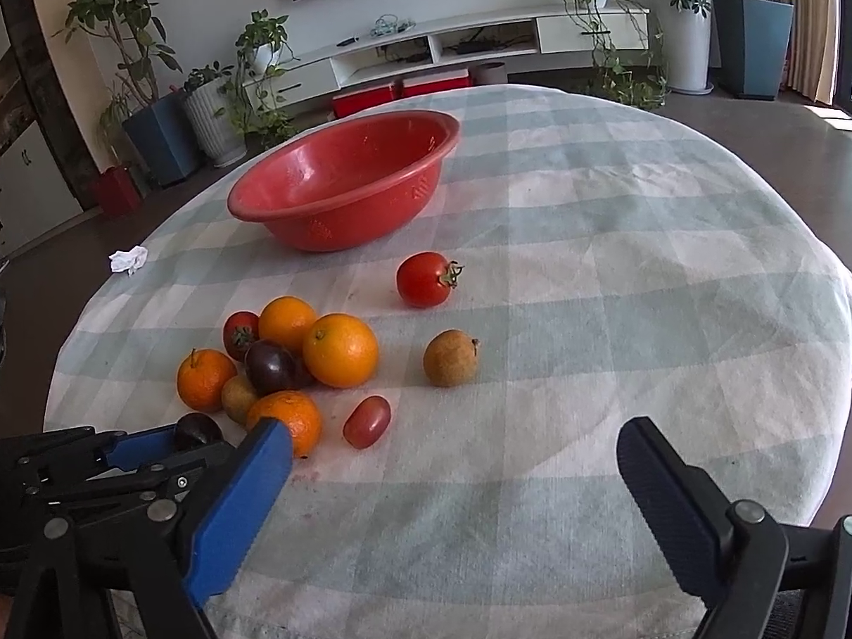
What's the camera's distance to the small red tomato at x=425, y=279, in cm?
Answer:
Roughly 24 cm.
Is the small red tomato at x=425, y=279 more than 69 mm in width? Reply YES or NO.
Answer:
NO
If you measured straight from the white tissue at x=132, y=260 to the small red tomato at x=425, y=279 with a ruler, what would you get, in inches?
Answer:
It comes to 15 in.
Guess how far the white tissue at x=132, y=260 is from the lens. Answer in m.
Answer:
It's about 0.38 m away.
